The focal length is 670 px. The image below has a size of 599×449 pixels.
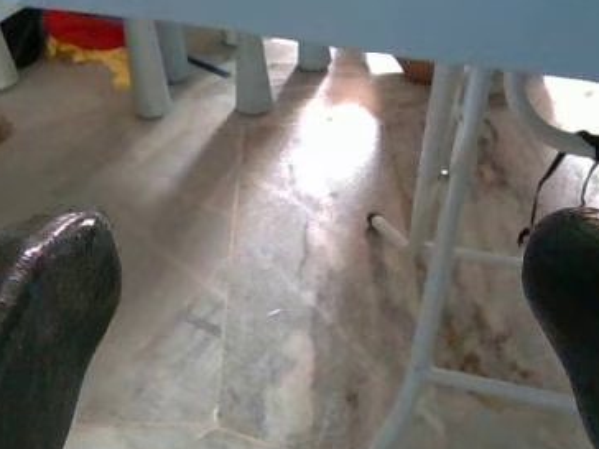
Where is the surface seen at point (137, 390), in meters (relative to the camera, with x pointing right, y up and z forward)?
(-0.233, -0.238, 0.964)

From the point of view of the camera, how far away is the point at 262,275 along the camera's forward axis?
3.704ft

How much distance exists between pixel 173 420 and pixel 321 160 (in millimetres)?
632

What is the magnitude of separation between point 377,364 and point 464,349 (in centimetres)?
13.5

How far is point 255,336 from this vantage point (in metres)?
1.03

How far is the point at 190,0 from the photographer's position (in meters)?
0.24

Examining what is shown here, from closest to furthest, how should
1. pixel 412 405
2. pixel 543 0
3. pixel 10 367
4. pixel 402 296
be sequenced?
pixel 10 367 < pixel 543 0 < pixel 412 405 < pixel 402 296

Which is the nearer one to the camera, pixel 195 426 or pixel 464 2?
pixel 464 2

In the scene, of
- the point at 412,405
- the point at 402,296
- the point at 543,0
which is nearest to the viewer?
the point at 543,0

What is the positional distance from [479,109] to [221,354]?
534 mm

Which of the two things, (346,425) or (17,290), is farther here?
(346,425)

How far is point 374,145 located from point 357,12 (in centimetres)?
118.7

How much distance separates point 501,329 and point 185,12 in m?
0.91

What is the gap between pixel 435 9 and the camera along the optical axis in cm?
22.1

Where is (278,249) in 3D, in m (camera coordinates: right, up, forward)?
(-0.037, -0.043, 1.178)

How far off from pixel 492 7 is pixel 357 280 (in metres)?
0.93

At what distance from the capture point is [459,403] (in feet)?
3.13

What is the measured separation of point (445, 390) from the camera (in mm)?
972

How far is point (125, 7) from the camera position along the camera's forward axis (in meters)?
0.25

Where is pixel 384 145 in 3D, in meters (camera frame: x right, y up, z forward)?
(0.176, 0.166, 1.404)

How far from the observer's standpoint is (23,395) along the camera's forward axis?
7.0 cm

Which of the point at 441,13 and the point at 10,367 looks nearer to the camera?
the point at 10,367

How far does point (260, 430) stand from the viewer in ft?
3.02
